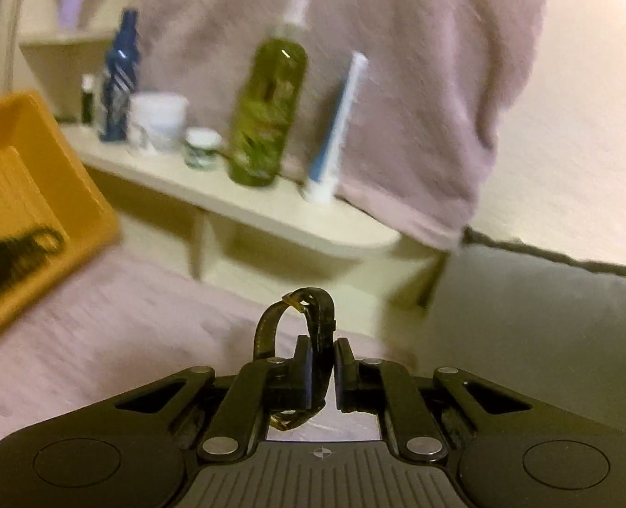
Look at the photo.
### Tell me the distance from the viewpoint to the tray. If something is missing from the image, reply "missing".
298 millimetres.

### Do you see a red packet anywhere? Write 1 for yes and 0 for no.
0

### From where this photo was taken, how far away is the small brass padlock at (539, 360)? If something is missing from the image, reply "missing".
missing

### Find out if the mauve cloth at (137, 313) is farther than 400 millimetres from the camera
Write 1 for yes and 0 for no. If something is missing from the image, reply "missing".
0

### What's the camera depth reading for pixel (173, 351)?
257 millimetres.

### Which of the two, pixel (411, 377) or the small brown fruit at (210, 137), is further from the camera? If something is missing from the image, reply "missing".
missing

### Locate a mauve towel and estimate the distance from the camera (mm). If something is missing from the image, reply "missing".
(372, 54), 266 millimetres

